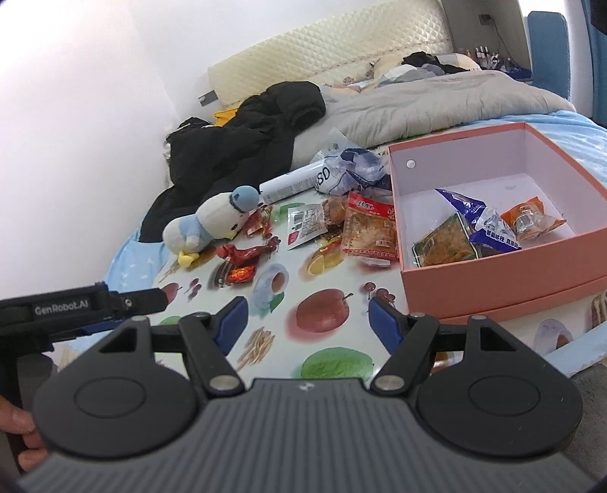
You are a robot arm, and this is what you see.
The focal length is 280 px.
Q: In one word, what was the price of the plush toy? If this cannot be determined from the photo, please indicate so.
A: Unknown
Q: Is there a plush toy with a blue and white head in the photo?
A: Yes, there is.
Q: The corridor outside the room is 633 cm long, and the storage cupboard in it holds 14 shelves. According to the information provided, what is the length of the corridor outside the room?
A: The corridor outside the room is 633 cm long.
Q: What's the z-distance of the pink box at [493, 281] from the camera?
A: 238 mm
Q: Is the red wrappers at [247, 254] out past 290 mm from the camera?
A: Yes
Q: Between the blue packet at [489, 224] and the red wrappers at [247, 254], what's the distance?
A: 451 mm
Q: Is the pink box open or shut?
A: It is open.
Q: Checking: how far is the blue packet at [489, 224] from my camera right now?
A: 324 mm
